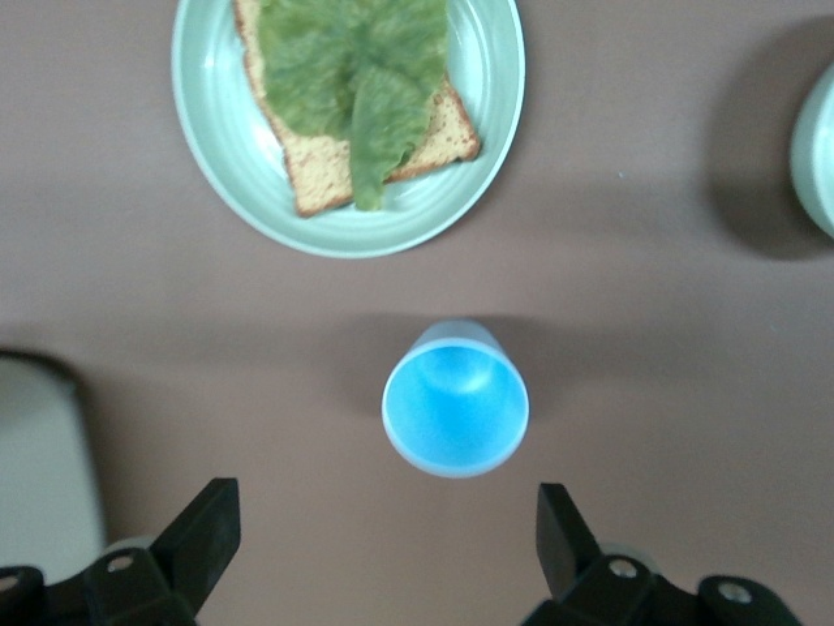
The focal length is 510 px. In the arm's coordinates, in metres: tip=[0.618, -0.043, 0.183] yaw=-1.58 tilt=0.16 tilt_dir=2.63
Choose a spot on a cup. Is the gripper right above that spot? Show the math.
Cup: pixel (456, 404)
Where the gripper would land: (426, 348)
Error right in the image ≈ 0.020 m
Error up in the image ≈ -0.037 m
Image right, in the arm's axes = (cos(yaw), sin(yaw)) = (cos(-1.58), sin(-1.58)) = (-0.009, -1.000)
Image up, in the arm's axes = (-sin(yaw), cos(yaw)) = (1.000, -0.009)
Move = error right × image right + error up × image up = 0.020 × (-0.009, -1.000) + (-0.037) × (1.000, -0.009) = (-0.037, -0.020) m
New position = tip + move = (0.618, -0.043) + (-0.037, -0.020) = (0.581, -0.063) m
Distance to move = √((-0.037)² + (-0.020)²) = 0.042 m
Lined up (within 0.02 m)? 0.042 ≥ 0.02, so no
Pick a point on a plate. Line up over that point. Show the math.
Plate: pixel (232, 144)
Where the gripper would land: (426, 348)
Error right in the image ≈ -0.114 m
Error up in the image ≈ 0.134 m
Image right, in the arm's axes = (cos(yaw), sin(yaw)) = (cos(-1.58), sin(-1.58)) = (-0.009, -1.000)
Image up, in the arm's axes = (-sin(yaw), cos(yaw)) = (1.000, -0.009)
Move = error right × image right + error up × image up = -0.114 × (-0.009, -1.000) + 0.134 × (1.000, -0.009) = (0.135, 0.113) m
New position = tip + move = (0.618, -0.043) + (0.135, 0.113) = (0.753, 0.070) m
Distance to move = √(0.135² + 0.113²) = 0.176 m
Lined up to begin with (within 0.02 m)? 0.176 ≥ 0.02, so no
